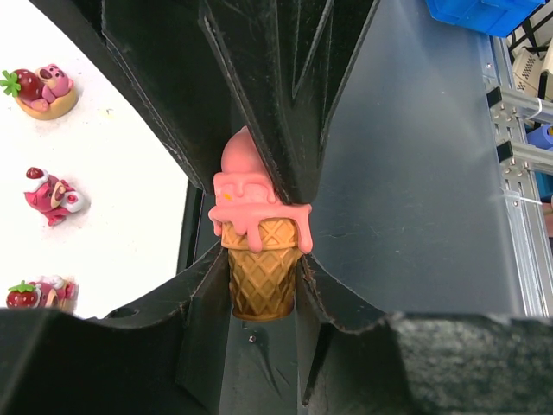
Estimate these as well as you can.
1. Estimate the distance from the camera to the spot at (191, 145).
Looks like 11.2 cm.
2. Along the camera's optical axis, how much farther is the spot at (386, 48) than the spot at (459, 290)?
That's about 11.1 cm.
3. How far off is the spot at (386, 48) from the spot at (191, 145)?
They're about 61.9 cm apart.
